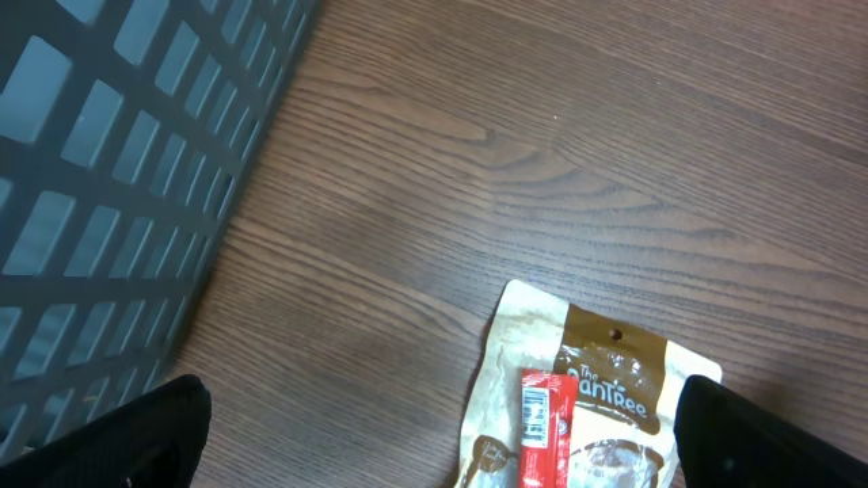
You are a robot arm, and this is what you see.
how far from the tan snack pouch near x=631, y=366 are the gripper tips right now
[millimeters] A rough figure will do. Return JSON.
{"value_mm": 224}
